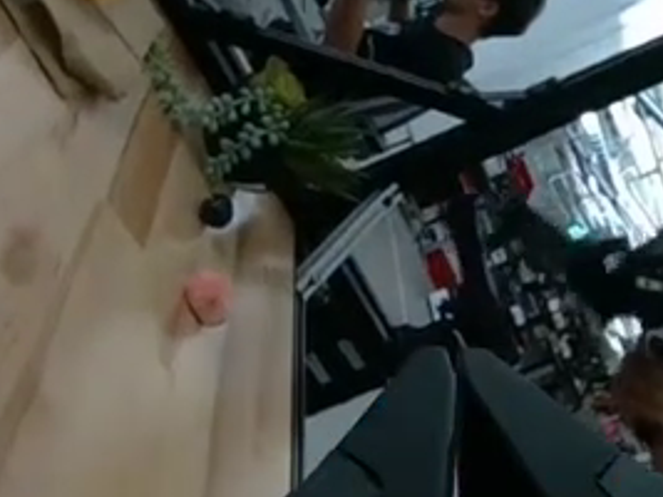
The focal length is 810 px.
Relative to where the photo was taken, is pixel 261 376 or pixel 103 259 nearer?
pixel 103 259

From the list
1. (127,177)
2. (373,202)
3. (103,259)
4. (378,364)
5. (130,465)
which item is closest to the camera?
(130,465)

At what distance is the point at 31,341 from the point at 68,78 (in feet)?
0.637

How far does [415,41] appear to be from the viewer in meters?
1.752

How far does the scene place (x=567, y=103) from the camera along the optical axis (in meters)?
0.758

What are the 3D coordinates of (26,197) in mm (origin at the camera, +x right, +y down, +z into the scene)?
(-145, -24, 395)

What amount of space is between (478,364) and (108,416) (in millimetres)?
317

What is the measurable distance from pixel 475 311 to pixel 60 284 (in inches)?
23.52

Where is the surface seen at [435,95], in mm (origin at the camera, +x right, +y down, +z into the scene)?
(100, -145, 762)

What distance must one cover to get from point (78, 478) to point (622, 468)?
1.039ft

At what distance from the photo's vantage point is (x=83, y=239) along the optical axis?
16.94 inches

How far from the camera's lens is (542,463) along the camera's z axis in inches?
2.80

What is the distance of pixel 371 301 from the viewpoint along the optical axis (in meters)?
0.915

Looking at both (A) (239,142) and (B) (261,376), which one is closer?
(B) (261,376)

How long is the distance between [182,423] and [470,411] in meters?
0.379

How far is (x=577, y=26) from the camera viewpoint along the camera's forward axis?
4096mm

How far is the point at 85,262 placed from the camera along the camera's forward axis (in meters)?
0.421

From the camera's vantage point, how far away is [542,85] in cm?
77.0

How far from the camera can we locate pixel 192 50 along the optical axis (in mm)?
733

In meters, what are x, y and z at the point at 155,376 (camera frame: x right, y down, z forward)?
(-0.094, 0.069, 0.441)

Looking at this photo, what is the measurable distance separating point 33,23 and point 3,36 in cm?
3.8

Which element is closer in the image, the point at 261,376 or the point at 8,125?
the point at 8,125

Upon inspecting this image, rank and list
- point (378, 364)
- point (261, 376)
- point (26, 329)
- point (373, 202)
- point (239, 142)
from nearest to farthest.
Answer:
point (26, 329) → point (261, 376) → point (239, 142) → point (373, 202) → point (378, 364)
